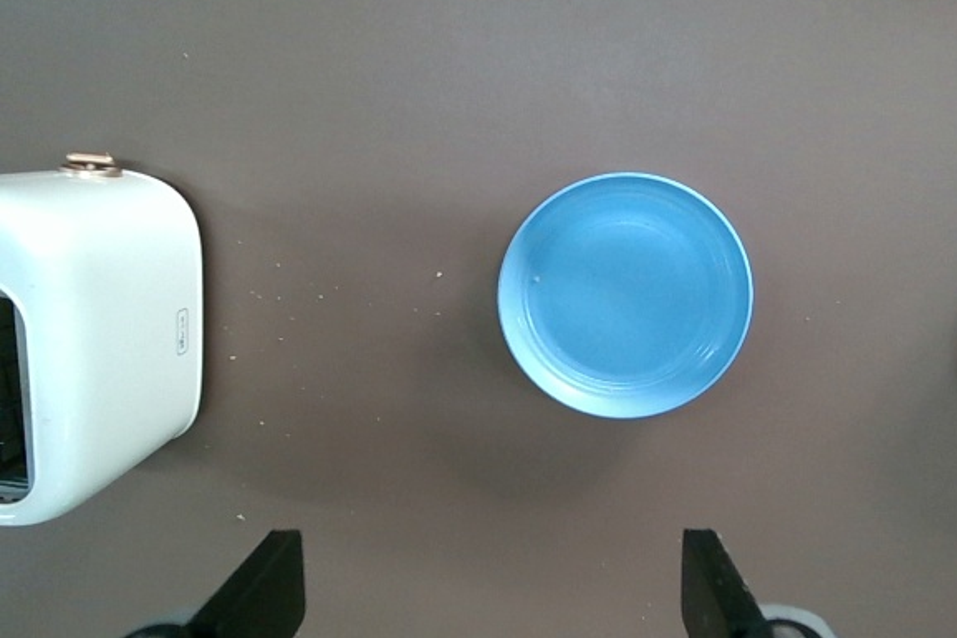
- Suppose a toy car drives from the white toaster at (101, 244) straight to the photo's left side. Does it have to cross the middle of the photo?
- No
- Suppose two copies of the white toaster at (101, 244) slid sideways at the same speed in opposite directions. Which way, left or right, is the one that exits the photo last going?
- Right
